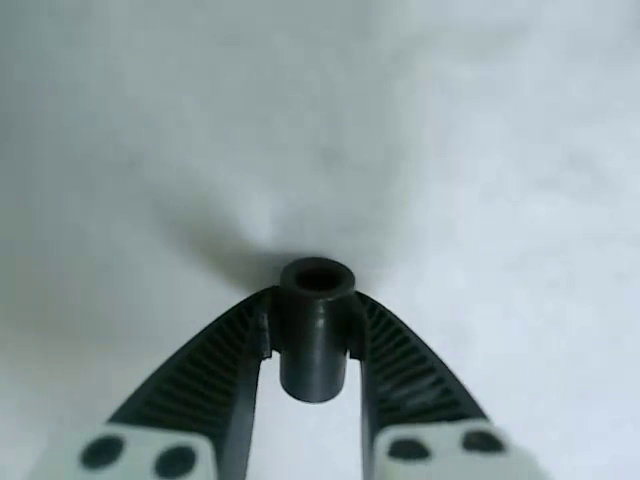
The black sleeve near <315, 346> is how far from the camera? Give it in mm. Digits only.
123
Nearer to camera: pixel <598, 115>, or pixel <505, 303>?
pixel <598, 115>
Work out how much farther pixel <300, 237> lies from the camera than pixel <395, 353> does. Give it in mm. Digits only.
23
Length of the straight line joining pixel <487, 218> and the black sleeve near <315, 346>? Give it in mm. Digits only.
58
